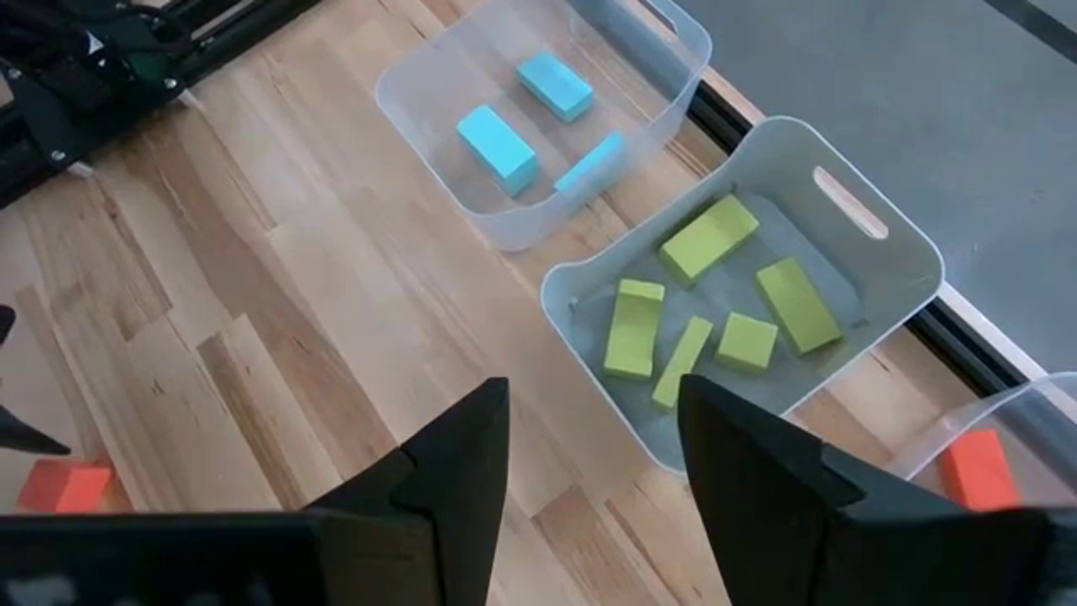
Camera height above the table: 0.375 m
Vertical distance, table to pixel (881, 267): 0.041 m
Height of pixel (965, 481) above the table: 0.022 m
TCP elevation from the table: 0.264 m
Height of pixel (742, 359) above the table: 0.033 m
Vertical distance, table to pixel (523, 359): 0.000 m
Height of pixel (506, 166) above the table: 0.034 m
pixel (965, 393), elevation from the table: 0.000 m
